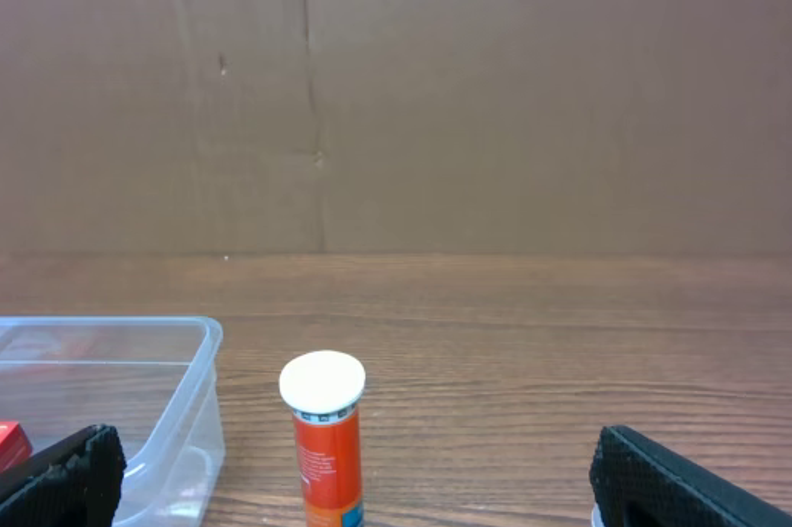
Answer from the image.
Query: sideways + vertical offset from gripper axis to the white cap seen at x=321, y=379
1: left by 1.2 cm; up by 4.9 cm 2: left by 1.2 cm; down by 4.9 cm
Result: 2
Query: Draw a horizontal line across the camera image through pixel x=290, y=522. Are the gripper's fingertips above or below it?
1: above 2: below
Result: 1
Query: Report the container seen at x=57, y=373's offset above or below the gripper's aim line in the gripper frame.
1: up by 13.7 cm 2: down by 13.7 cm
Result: 2
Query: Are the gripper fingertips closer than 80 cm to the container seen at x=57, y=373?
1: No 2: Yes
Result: 2
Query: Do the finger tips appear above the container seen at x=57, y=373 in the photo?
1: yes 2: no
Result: 2
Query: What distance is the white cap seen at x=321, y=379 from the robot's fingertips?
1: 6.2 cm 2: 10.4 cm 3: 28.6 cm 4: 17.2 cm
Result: 2
